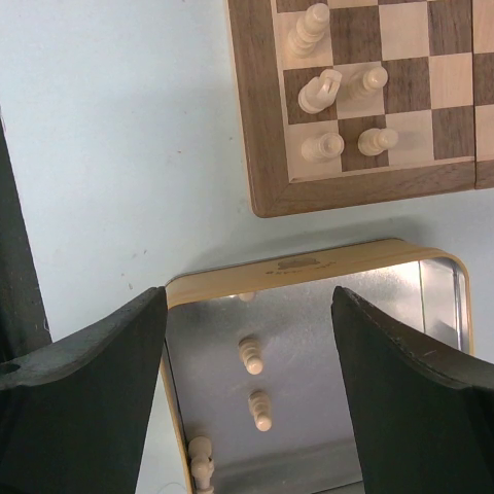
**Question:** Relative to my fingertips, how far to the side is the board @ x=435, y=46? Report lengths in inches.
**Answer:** I'd say 4.4 in right.

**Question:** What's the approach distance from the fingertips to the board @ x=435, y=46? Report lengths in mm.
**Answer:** Approximately 161 mm.

